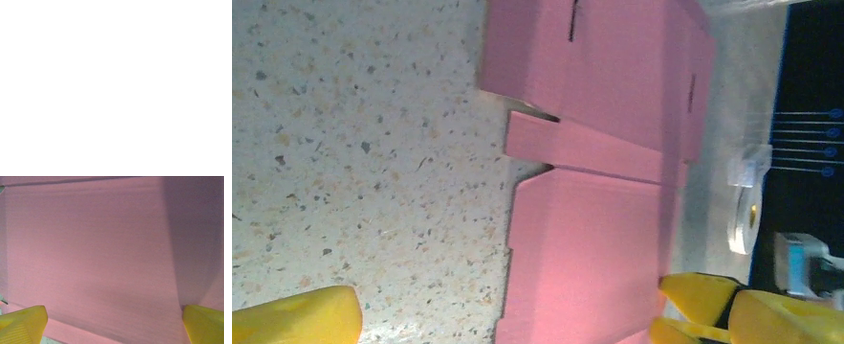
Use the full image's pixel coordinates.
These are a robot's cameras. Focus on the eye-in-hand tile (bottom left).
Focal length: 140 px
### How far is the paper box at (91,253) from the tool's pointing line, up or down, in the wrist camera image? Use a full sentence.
Viewed through the wrist-mounted camera, the paper box at (91,253) is displaced vertically from the gripper's boresight by 2.5 centimeters up.

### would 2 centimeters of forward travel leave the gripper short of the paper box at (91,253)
yes

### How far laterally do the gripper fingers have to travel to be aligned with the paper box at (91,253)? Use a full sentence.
Seen from the wrist camera, the paper box at (91,253) is offset from the fingertips by 2.0 centimeters to the left.

